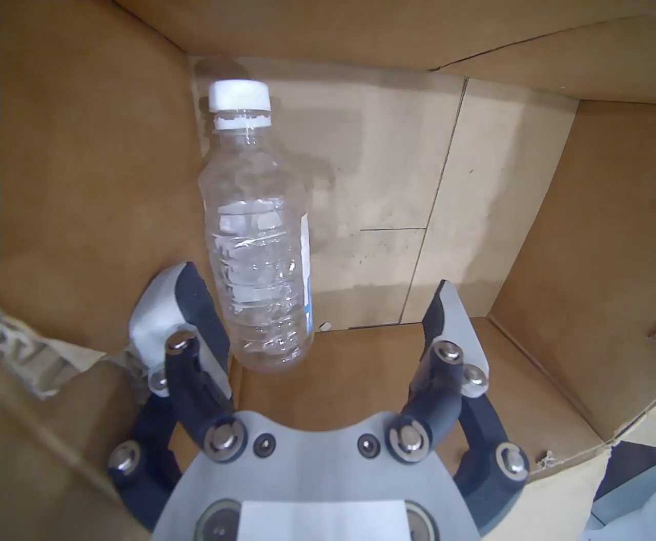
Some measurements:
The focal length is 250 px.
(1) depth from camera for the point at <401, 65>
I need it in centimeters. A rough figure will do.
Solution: 14 centimeters
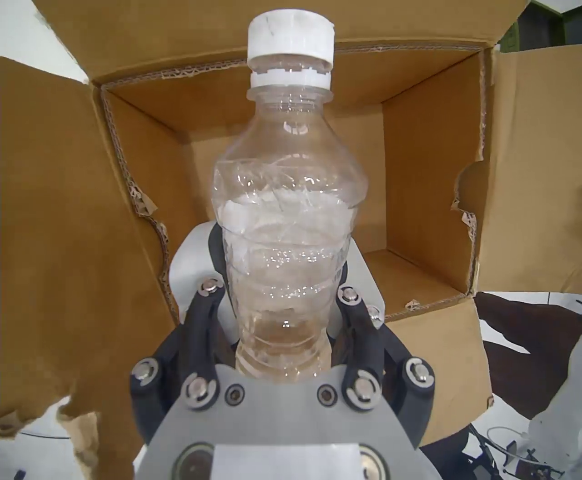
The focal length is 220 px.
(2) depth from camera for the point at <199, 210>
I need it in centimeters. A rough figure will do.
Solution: 30 centimeters
